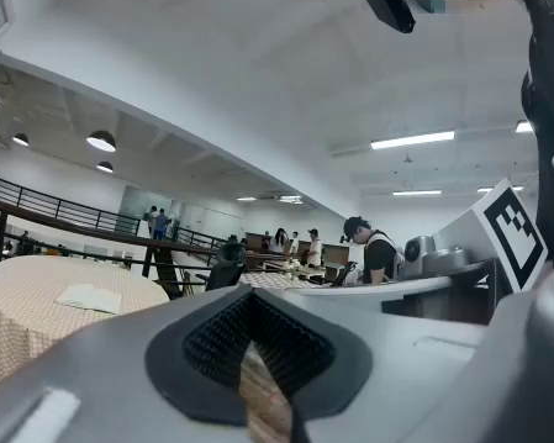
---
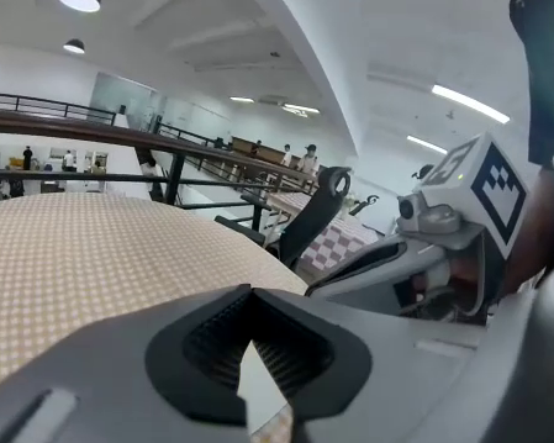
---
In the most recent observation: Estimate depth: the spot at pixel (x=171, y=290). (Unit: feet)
~1.2 feet

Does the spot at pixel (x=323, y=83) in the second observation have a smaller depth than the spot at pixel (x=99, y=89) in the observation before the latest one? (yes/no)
no

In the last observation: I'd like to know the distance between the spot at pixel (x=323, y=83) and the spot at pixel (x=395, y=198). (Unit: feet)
~17.6 feet

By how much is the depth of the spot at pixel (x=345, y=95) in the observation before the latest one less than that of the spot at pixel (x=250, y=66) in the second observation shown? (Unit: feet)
5.5 feet

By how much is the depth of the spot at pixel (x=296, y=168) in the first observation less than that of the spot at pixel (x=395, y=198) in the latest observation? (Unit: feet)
8.1 feet

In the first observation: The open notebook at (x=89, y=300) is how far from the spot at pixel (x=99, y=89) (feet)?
~6.0 feet

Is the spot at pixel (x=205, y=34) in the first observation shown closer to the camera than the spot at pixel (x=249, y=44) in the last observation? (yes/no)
yes

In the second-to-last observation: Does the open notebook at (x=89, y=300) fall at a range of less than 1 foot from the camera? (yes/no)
no

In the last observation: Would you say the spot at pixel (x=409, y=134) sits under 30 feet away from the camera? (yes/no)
yes

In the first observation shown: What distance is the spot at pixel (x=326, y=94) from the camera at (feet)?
~9.6 feet

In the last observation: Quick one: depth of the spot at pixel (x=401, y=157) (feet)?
~18.5 feet

